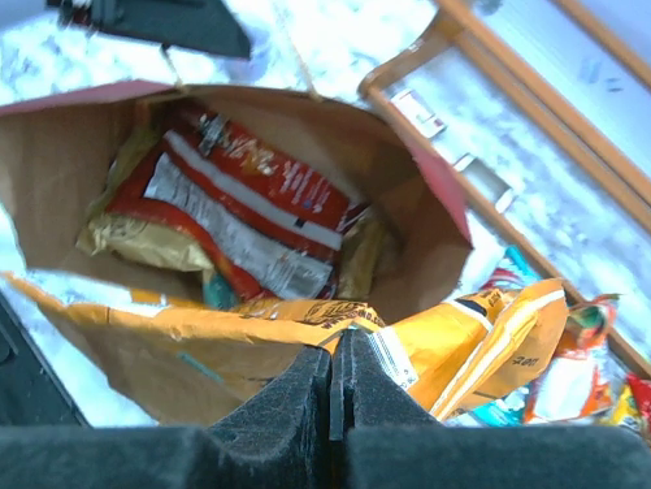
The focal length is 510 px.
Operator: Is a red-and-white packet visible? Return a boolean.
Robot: True
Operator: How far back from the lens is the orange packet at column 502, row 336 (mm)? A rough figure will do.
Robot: 161
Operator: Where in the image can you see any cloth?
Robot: No cloth in this image.
